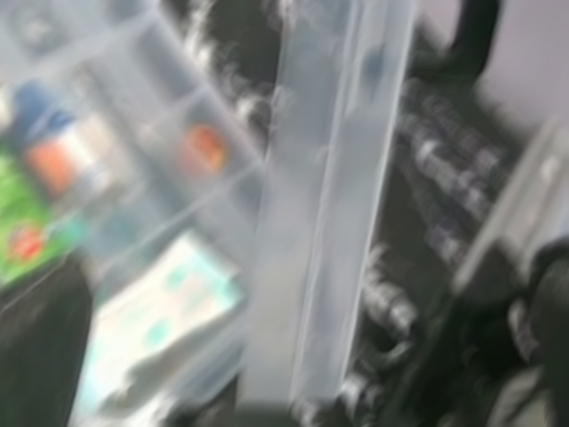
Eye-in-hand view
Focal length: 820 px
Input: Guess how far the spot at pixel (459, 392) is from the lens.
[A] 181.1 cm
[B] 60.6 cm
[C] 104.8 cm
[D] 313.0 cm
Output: B
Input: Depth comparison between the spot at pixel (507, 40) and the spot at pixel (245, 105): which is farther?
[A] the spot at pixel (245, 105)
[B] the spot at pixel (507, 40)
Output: B
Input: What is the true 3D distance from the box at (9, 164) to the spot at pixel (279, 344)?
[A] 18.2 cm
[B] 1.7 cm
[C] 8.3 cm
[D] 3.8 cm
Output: A
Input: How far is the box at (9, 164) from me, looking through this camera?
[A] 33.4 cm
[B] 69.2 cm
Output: A
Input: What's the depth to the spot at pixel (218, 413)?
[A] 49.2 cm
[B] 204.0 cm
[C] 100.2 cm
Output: A
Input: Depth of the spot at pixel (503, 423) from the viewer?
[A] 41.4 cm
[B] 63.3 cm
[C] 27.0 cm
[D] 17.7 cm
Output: B
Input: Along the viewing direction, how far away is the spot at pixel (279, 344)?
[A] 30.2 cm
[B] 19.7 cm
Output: B
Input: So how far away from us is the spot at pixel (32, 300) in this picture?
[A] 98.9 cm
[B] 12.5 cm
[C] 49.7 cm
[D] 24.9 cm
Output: B
